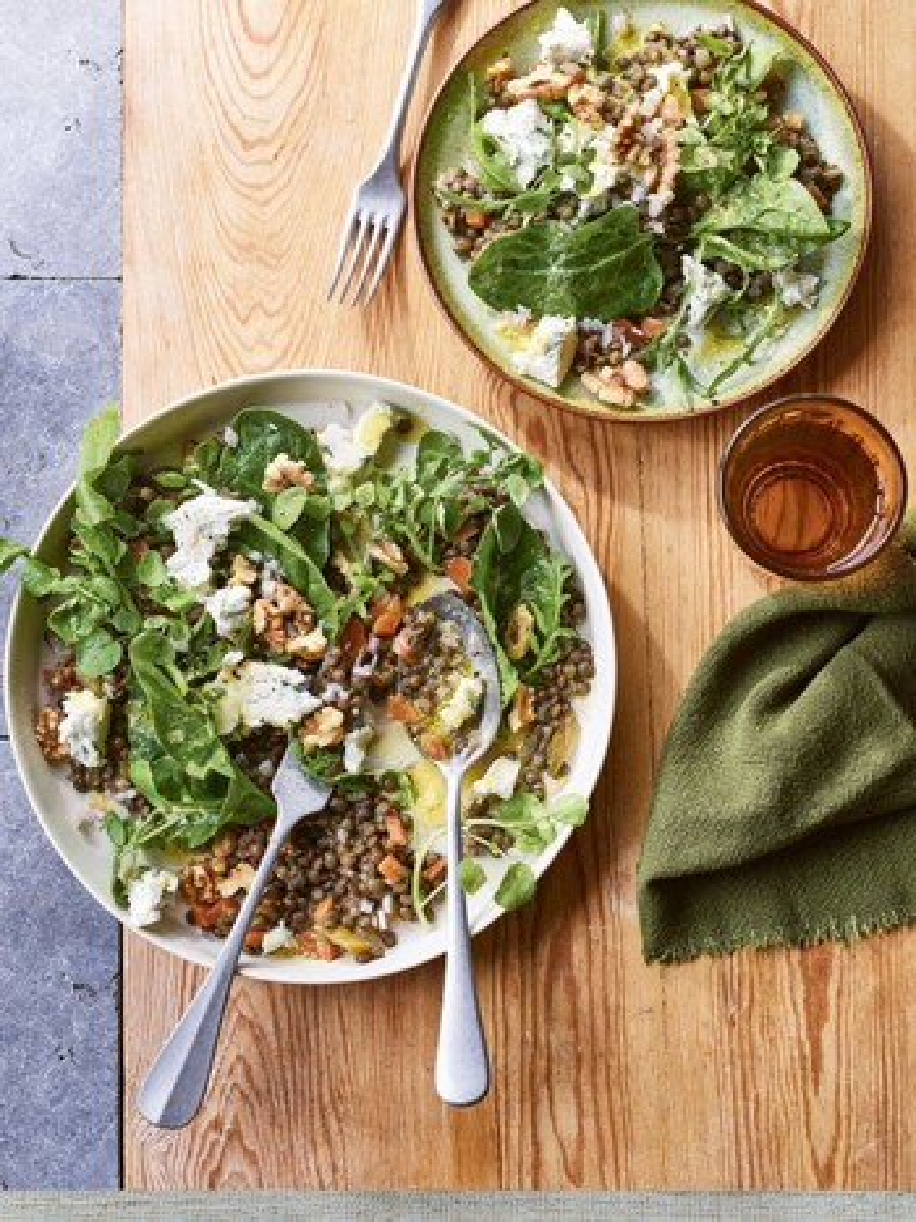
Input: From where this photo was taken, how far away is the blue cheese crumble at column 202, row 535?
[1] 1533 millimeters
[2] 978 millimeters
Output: 2
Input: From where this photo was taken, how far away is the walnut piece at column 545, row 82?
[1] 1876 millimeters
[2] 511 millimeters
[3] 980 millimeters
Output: 3
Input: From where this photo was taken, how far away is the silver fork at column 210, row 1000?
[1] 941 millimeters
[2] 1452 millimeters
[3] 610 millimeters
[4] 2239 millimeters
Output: 1
